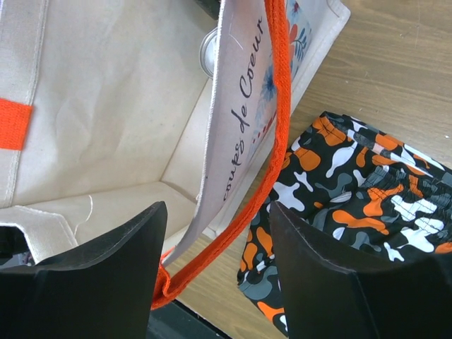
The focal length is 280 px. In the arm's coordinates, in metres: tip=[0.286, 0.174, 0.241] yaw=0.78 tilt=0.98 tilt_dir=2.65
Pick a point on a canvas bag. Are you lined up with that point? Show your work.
Canvas bag: at (111, 143)
Spot straight below the gripper: (292, 193)
Error right in the picture ≈ -0.179 m
Error up in the picture ≈ 0.061 m
Picture right, in the arm's axes = (cos(yaw), sin(yaw)) = (cos(0.78), sin(0.78)) = (0.711, 0.703)
Picture up, in the arm's axes = (-sin(yaw), cos(yaw)) = (-0.703, 0.711)
Move = error right * picture right + error up * picture up = -0.179 * (0.711, 0.703) + 0.061 * (-0.703, 0.711) = (-0.170, -0.082) m
Target = tip + move = (0.286, 0.174) + (-0.170, -0.082) = (0.116, 0.092) m
Length of the move = sqrt((-0.170)^2 + (-0.082)^2) = 0.189 m
Lined up (within 0.02 m)? 0.189 >= 0.02, so no
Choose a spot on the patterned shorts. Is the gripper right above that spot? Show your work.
Patterned shorts: at (361, 186)
Spot straight below the gripper: (292, 193)
Error right in the picture ≈ 0.076 m
Error up in the picture ≈ 0.007 m
Picture right, in the arm's axes = (cos(yaw), sin(yaw)) = (cos(0.78), sin(0.78)) = (0.711, 0.703)
Picture up, in the arm's axes = (-sin(yaw), cos(yaw)) = (-0.703, 0.711)
Move = error right * picture right + error up * picture up = 0.076 * (0.711, 0.703) + 0.007 * (-0.703, 0.711) = (0.049, 0.058) m
Target = tip + move = (0.286, 0.174) + (0.049, 0.058) = (0.335, 0.232) m
Length of the move = sqrt(0.049^2 + 0.058^2) = 0.076 m
Lined up (within 0.02 m)? 0.076 >= 0.02, so no
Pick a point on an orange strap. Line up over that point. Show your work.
Orange strap: at (15, 114)
Spot straight below the gripper: (292, 193)
Error right in the picture ≈ -0.167 m
Error up in the picture ≈ 0.067 m
Picture right, in the arm's axes = (cos(yaw), sin(yaw)) = (cos(0.78), sin(0.78)) = (0.711, 0.703)
Picture up, in the arm's axes = (-sin(yaw), cos(yaw)) = (-0.703, 0.711)
Move = error right * picture right + error up * picture up = -0.167 * (0.711, 0.703) + 0.067 * (-0.703, 0.711) = (-0.166, -0.070) m
Target = tip + move = (0.286, 0.174) + (-0.166, -0.070) = (0.120, 0.104) m
Length of the move = sqrt((-0.166)^2 + (-0.070)^2) = 0.180 m
Already lined up (within 0.02 m)? 0.180 >= 0.02, so no
